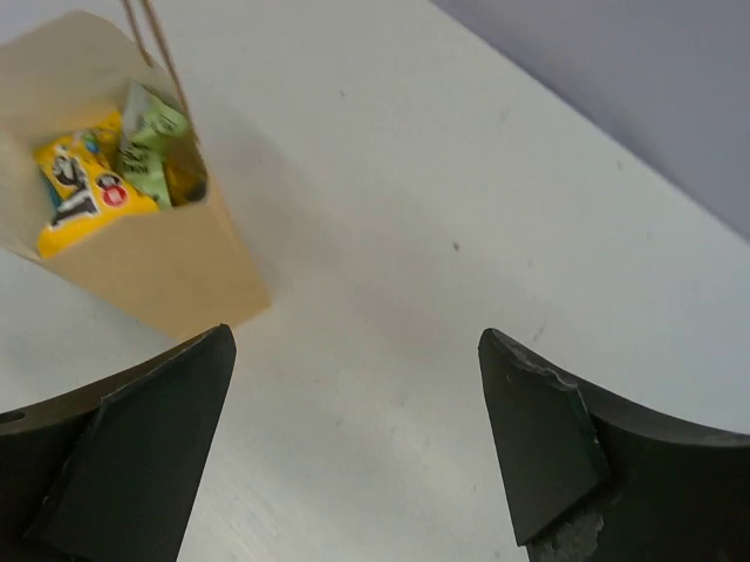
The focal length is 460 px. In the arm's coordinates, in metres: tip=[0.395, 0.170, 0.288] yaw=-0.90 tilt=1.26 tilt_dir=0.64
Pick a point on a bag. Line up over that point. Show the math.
Bag: pixel (176, 268)
Spot straight below the gripper: (343, 418)
Offset right in the image ≈ -0.102 m
Offset up in the image ≈ 0.068 m
Image right, in the arm's axes = (cos(yaw), sin(yaw)) = (cos(-0.90), sin(-0.90)) = (0.622, -0.783)
Image up, in the arm's axes = (-sin(yaw), cos(yaw)) = (0.783, 0.622)
Move = offset right × image right + offset up × image up = -0.102 × (0.622, -0.783) + 0.068 × (0.783, 0.622) = (-0.010, 0.122) m
New position = tip + move = (0.395, 0.170) + (-0.010, 0.122) = (0.385, 0.292) m
Distance to move = √((-0.010)² + 0.122²) = 0.122 m
Lined up to begin with (within 0.02 m)? 0.122 ≥ 0.02, so no
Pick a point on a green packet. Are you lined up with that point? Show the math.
Green packet: pixel (152, 123)
Spot straight below the gripper: (343, 418)
Offset right in the image ≈ -0.119 m
Offset up in the image ≈ 0.148 m
Image right, in the arm's axes = (cos(yaw), sin(yaw)) = (cos(-0.90), sin(-0.90)) = (0.622, -0.783)
Image up, in the arm's axes = (-sin(yaw), cos(yaw)) = (0.783, 0.622)
Move = offset right × image right + offset up × image up = -0.119 × (0.622, -0.783) + 0.148 × (0.783, 0.622) = (0.042, 0.185) m
New position = tip + move = (0.395, 0.170) + (0.042, 0.185) = (0.437, 0.355) m
Distance to move = √(0.042² + 0.185²) = 0.190 m
Lined up (within 0.02 m)? 0.190 ≥ 0.02, so no
